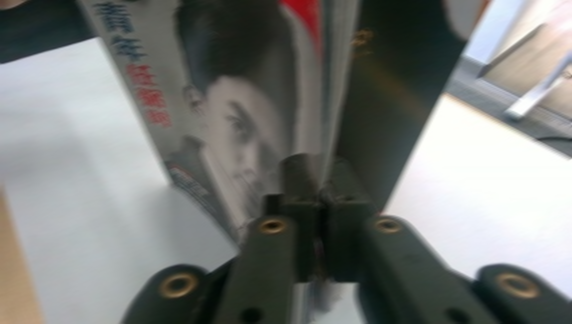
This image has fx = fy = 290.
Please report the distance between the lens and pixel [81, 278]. 24.5 cm
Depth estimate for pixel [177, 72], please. 16.7 cm
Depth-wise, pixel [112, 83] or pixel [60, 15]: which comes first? pixel [112, 83]
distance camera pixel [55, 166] 32.2 cm
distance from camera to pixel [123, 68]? 18.8 cm
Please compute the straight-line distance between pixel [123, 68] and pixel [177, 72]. 4.9 cm
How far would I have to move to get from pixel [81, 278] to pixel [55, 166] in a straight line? 14.6 cm
